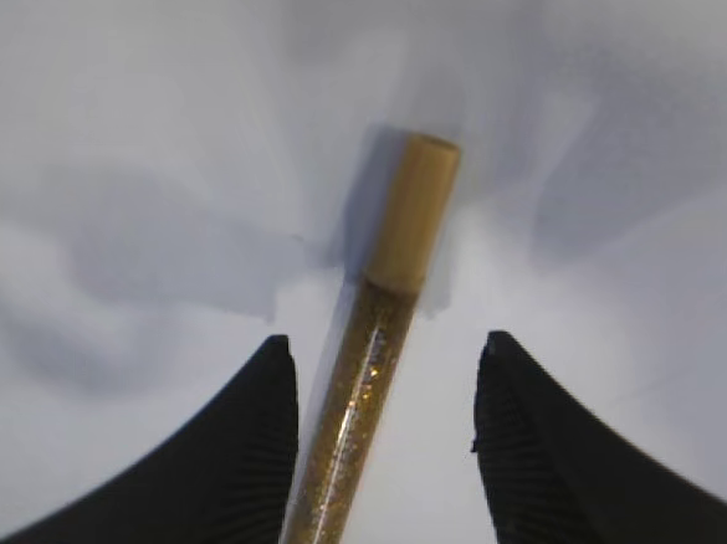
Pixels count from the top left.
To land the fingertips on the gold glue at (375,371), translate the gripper 0.1 cm to the left, 1.7 cm down and 1.5 cm forward.
